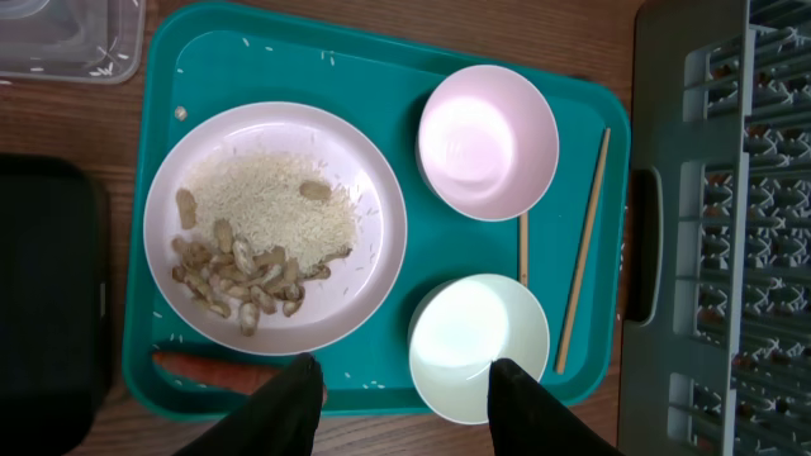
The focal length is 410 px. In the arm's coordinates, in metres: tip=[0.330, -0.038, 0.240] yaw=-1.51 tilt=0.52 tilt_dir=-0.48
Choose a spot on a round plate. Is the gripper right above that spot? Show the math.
Round plate: at (262, 127)
Spot straight below the gripper: (320, 267)
Gap right in the image: about -0.043 m
Gap up in the image: about 0.106 m
Image right, in the arm's axes = (cos(yaw), sin(yaw)) = (cos(-1.51), sin(-1.51)) = (0.061, -0.998)
Image up, in the arm's axes = (-sin(yaw), cos(yaw)) = (0.998, 0.061)
Move = gap right * image right + gap up * image up = -0.043 * (0.061, -0.998) + 0.106 * (0.998, 0.061) = (0.103, 0.049) m
Goal = tip + move = (0.330, -0.038) + (0.103, 0.049) = (0.433, 0.011) m
Length of the move = sqrt(0.103^2 + 0.049^2) = 0.114 m
Lined up (within 0.02 m)? 0.114 >= 0.02, so no
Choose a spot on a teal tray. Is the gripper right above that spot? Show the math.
Teal tray: at (212, 74)
Spot straight below the gripper: (320, 267)
Gap right in the image: about -0.078 m
Gap up in the image: about 0.144 m
Image right, in the arm's axes = (cos(yaw), sin(yaw)) = (cos(-1.51), sin(-1.51)) = (0.061, -0.998)
Image up, in the arm's axes = (-sin(yaw), cos(yaw)) = (0.998, 0.061)
Move = gap right * image right + gap up * image up = -0.078 * (0.061, -0.998) + 0.144 * (0.998, 0.061) = (0.139, 0.087) m
Goal = tip + move = (0.330, -0.038) + (0.139, 0.087) = (0.469, 0.049) m
Length of the move = sqrt(0.139^2 + 0.087^2) = 0.164 m
Lined up (within 0.02 m)? 0.164 >= 0.02, so no
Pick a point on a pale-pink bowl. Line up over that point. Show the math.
Pale-pink bowl: at (488, 147)
Spot straight below the gripper: (320, 267)
Gap right in the image: about 0.144 m
Gap up in the image: about 0.102 m
Image right, in the arm's axes = (cos(yaw), sin(yaw)) = (cos(-1.51), sin(-1.51)) = (0.061, -0.998)
Image up, in the arm's axes = (-sin(yaw), cos(yaw)) = (0.998, 0.061)
Move = gap right * image right + gap up * image up = 0.144 * (0.061, -0.998) + 0.102 * (0.998, 0.061) = (0.111, -0.137) m
Goal = tip + move = (0.330, -0.038) + (0.111, -0.137) = (0.441, -0.175) m
Length of the move = sqrt(0.111^2 + (-0.137)^2) = 0.176 m
Lined up already (within 0.02 m)? 0.176 >= 0.02, so no
